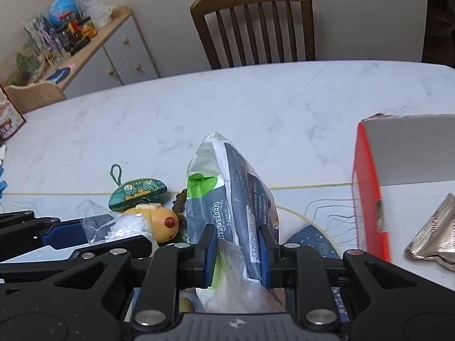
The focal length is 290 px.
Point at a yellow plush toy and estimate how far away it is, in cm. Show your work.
Position in the image: (161, 219)
Endpoints: (138, 204), (175, 236)
Span in the image = sqrt((175 - 138)**2 + (236 - 204)**2) = 49 px
Physical span ~ 5.8 cm
Distance = focal length * physical span / span in the image = 290 * 5.8 / 49 = 34.3 cm
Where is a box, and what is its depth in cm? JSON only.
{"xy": [406, 156], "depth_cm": 28.9}
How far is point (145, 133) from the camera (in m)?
0.507
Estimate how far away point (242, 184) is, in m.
0.143
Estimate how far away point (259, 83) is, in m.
0.527
